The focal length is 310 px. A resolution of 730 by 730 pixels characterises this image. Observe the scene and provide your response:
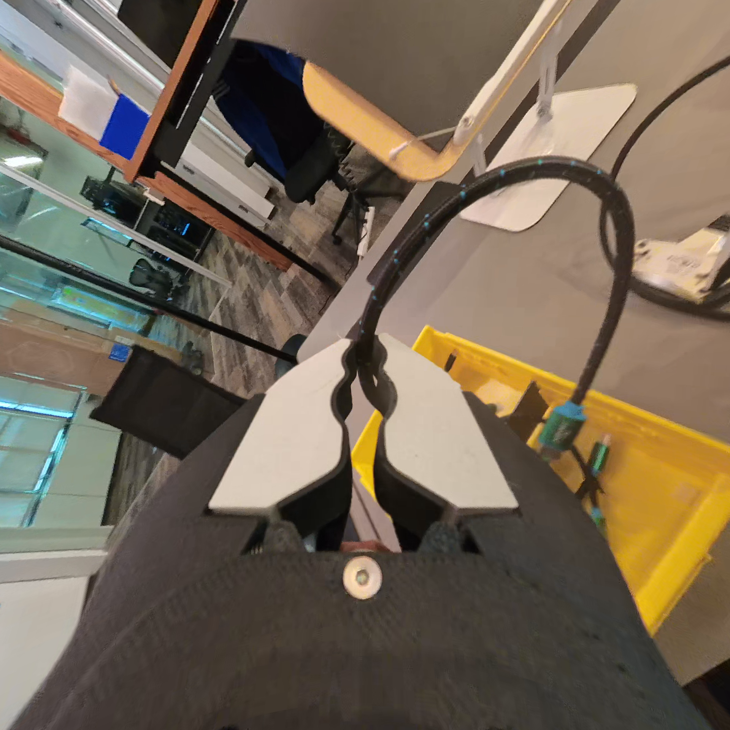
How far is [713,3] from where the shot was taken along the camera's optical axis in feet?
1.252

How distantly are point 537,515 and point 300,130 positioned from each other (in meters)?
2.294

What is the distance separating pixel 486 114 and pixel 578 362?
31.7cm

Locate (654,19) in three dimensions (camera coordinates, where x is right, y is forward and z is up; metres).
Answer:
(0.406, 0.429, 0.484)

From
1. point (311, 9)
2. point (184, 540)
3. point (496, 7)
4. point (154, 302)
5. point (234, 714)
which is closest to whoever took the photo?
point (234, 714)

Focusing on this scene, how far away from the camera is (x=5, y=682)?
9.342 feet

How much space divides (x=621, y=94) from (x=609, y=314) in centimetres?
47.3

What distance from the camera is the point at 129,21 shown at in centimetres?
114.9

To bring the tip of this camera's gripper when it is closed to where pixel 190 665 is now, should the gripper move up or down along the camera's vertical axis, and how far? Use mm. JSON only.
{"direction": "down", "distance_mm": 50}

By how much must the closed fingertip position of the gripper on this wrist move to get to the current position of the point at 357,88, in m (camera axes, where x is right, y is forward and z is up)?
(-0.010, 0.244, 0.338)

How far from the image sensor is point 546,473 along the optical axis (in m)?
0.069

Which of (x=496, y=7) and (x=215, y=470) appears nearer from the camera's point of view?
(x=215, y=470)

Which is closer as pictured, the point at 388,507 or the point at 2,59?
the point at 388,507

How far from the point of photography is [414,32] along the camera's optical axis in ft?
1.202

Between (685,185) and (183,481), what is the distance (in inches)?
20.81

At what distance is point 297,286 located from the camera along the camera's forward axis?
2.624m

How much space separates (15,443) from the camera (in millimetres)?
4360

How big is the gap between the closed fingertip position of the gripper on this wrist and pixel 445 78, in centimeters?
41.3

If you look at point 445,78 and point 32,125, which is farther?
point 32,125

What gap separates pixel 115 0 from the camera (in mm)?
2772

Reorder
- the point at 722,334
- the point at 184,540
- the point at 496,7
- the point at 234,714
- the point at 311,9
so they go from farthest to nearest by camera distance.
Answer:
the point at 311,9 → the point at 496,7 → the point at 722,334 → the point at 184,540 → the point at 234,714

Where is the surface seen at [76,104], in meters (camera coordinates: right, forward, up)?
(-1.051, 1.114, 0.948)

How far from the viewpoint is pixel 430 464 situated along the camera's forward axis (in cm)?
7.2

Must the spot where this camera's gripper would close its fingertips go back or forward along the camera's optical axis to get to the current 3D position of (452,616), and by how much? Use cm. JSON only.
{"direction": "back", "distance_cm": 9.8}

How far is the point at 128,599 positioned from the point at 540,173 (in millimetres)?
148

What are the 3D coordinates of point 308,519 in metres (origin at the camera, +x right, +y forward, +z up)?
(-0.013, 0.069, -0.035)

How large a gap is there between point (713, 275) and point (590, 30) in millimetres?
558
